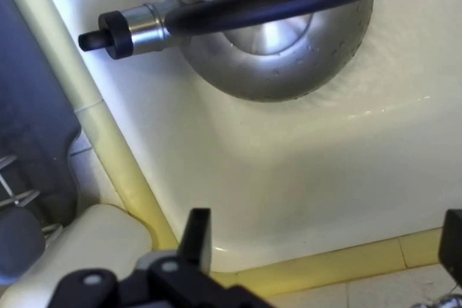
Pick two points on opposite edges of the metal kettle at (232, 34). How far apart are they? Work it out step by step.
Physical size ≈ 22.6 cm
Opposite edges: (84, 34), (364, 34)
Size in pixels = 364 - 84 = 280 px
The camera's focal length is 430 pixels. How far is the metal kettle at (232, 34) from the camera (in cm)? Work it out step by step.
Distance from the camera = focal length · physical size / size in pixels = 430 · 22.6 / 280 = 34.7 cm
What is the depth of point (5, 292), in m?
0.28
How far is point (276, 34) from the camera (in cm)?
32.9
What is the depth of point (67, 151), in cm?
33.9
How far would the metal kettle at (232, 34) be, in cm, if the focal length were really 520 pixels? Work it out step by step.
Distance from the camera = focal length · physical size / size in pixels = 520 · 22.6 / 280 = 42.0 cm
